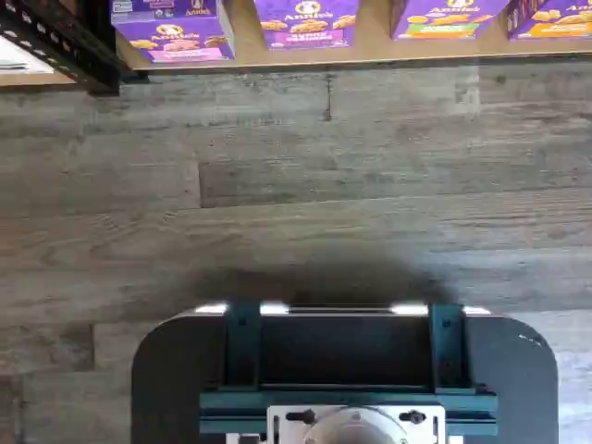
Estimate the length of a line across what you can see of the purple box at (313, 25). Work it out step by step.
Real span ≈ 13.6 cm
Endpoints: (262, 25), (354, 25)
Span in the image = 354 - 262 = 92 px
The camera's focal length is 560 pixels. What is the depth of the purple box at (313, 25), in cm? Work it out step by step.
Distance = focal length · real span / span in the image = 560 · 13.6 / 92 = 82.8 cm
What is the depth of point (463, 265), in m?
0.98
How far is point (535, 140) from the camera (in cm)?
98.3
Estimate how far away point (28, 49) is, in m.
0.75
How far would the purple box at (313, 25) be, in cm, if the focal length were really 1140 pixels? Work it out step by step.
Distance = focal length · real span / span in the image = 1140 · 13.6 / 92 = 168.5 cm
